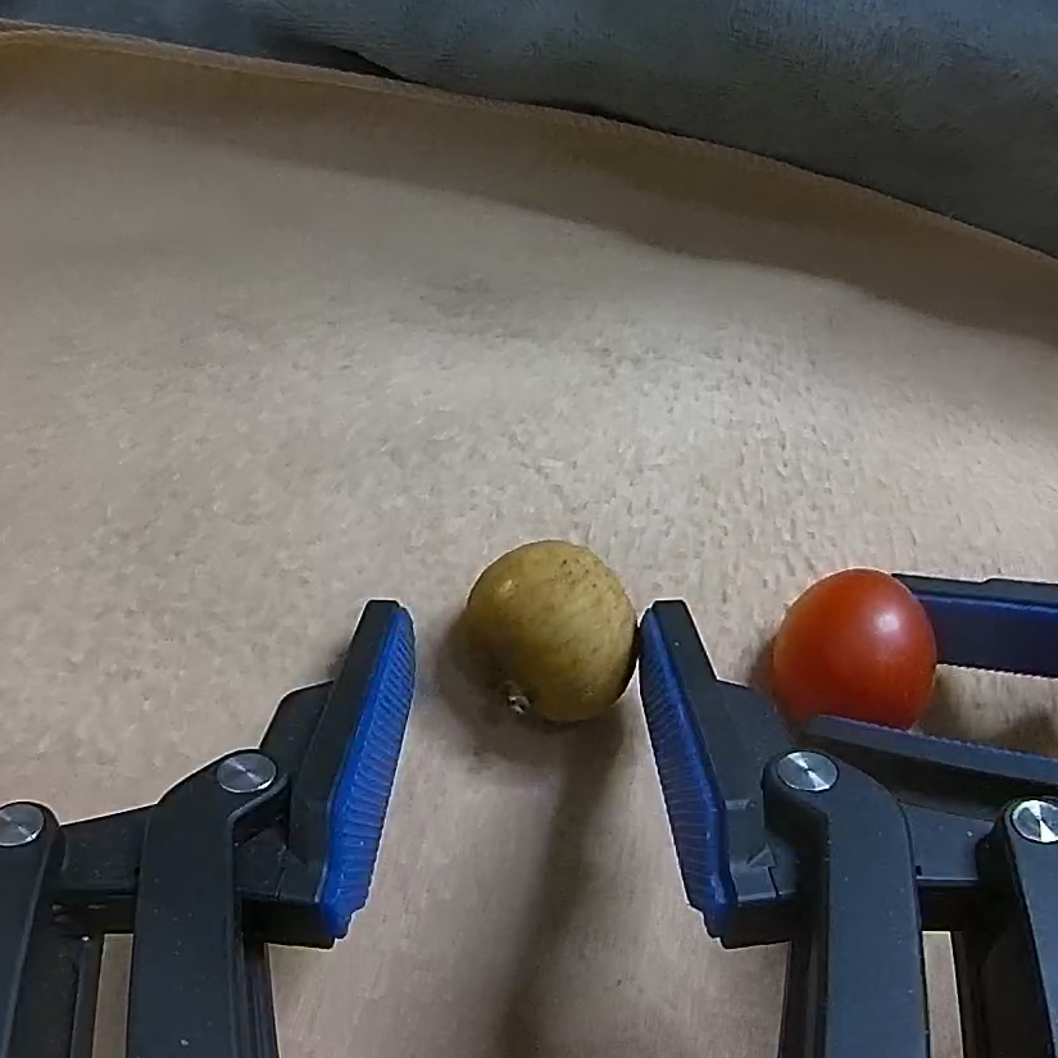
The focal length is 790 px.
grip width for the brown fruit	2.9 centimetres
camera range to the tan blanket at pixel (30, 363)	12.7 centimetres
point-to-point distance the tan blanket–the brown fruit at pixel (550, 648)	10.8 centimetres
